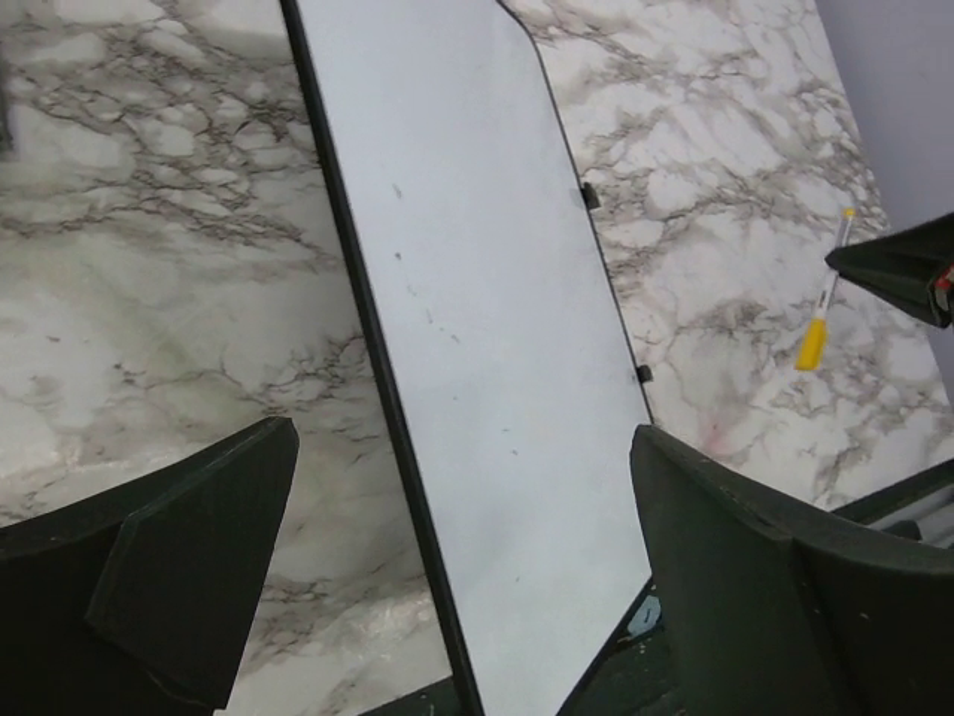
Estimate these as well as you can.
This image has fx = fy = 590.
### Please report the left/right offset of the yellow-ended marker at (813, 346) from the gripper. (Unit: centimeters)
25.0 right

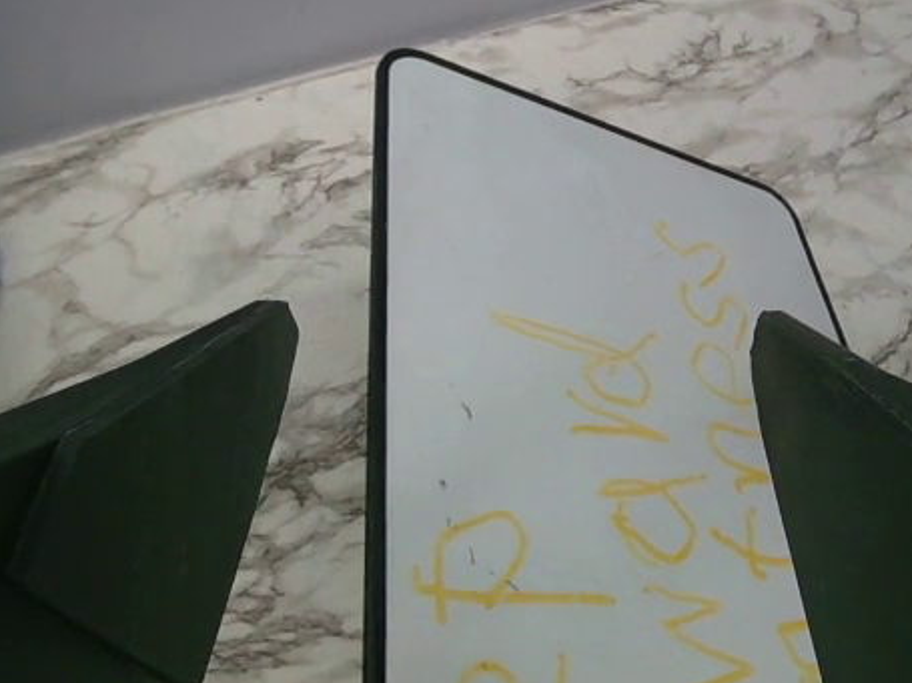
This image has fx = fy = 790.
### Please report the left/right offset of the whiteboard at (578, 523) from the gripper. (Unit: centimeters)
1.8 right

